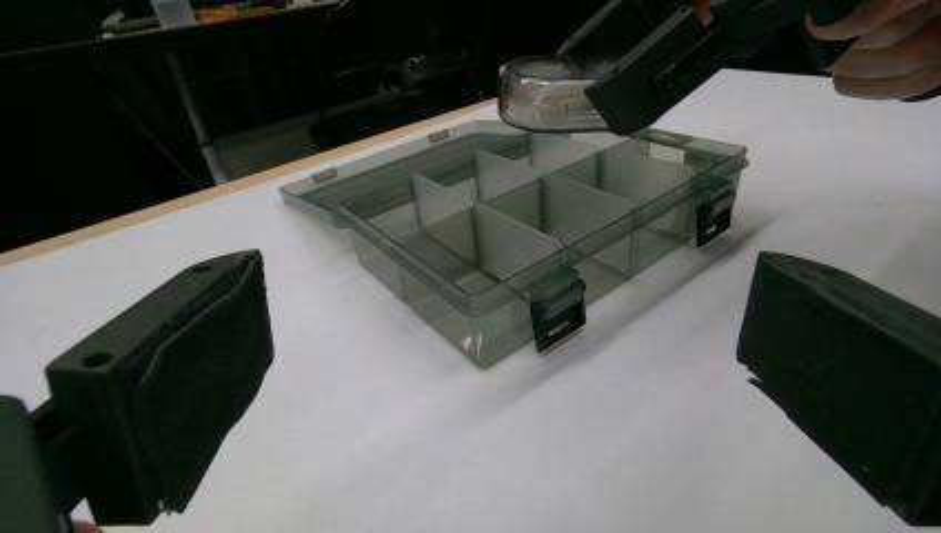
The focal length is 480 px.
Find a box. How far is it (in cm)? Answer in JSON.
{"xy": [507, 220], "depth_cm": 23.3}
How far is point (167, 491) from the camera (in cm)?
5.8
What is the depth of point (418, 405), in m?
0.198
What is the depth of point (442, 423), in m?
0.188
